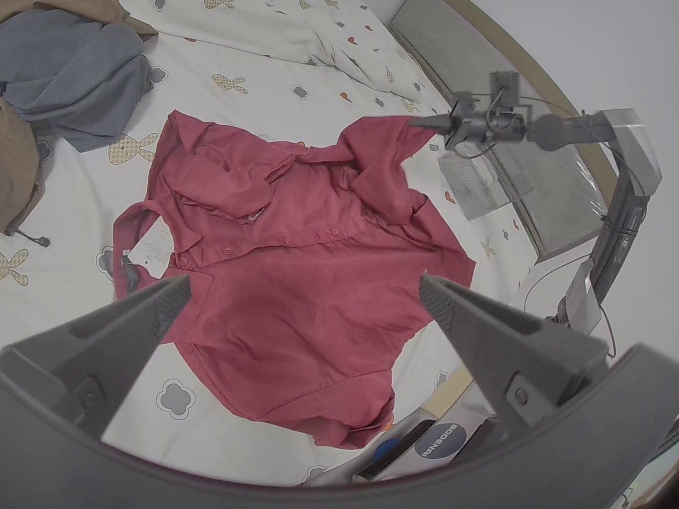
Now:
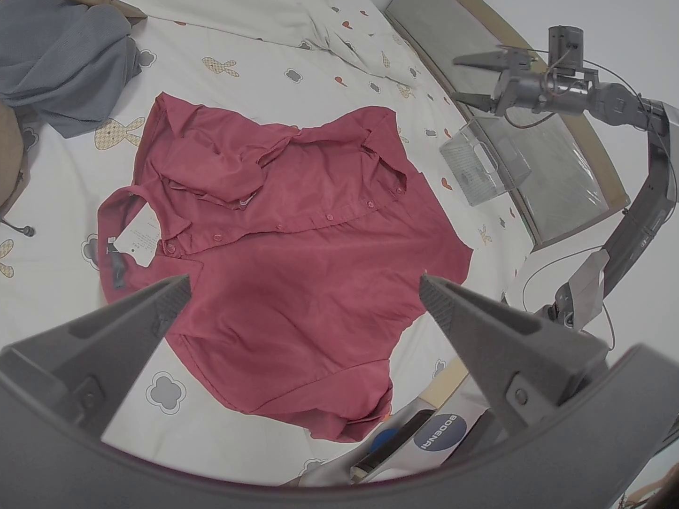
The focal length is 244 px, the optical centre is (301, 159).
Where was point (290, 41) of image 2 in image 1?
[297, 57]
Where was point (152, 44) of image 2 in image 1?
[163, 60]
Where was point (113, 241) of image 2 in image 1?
[127, 253]
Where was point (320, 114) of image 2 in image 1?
[326, 130]
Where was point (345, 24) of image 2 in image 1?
[350, 40]
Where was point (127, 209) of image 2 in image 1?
[140, 222]
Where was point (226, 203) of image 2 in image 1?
[235, 218]
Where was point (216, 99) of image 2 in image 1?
[225, 116]
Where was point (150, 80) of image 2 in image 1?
[162, 96]
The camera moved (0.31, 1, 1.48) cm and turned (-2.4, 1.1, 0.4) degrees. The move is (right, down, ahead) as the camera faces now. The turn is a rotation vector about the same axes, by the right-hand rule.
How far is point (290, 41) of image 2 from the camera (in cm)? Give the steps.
In image 1: (297, 57)
Lens distortion: too large to triangulate
Depth ~ 63.6 cm
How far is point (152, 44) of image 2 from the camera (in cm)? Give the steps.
In image 1: (163, 60)
Lens distortion: too large to triangulate
Depth ~ 43.5 cm
